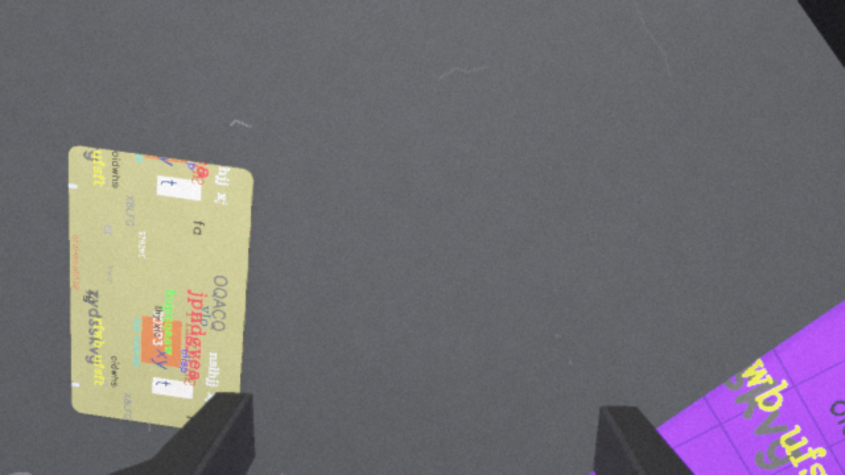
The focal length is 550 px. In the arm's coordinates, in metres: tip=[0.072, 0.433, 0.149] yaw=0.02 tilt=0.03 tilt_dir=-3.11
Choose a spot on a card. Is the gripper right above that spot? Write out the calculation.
Card: pixel (156, 283)
Where the gripper would land: (433, 312)
Error right in the image ≈ -0.085 m
Error up in the image ≈ 0.007 m
Image right, in the arm's axes = (cos(yaw), sin(yaw)) = (cos(0.02), sin(0.02)) = (1.000, 0.020)
Image up, in the arm's axes = (-sin(yaw), cos(yaw)) = (-0.020, 1.000)
Move = error right × image right + error up × image up = -0.085 × (1.000, 0.020) + 0.007 × (-0.020, 1.000) = (-0.085, 0.005) m
Goal = tip + move = (0.072, 0.433) + (-0.085, 0.005) = (-0.013, 0.438) m
Distance to move = √((-0.085)² + 0.005²) = 0.085 m
Lined up (within 0.02 m)? 0.085 ≥ 0.02, so no
